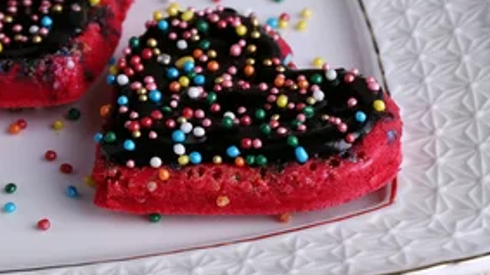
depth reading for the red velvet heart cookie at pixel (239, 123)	35.4cm
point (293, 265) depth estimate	33.2cm
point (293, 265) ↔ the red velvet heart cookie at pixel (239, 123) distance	3.9cm
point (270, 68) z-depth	36.7cm
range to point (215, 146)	34.9cm
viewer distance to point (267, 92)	36.1cm
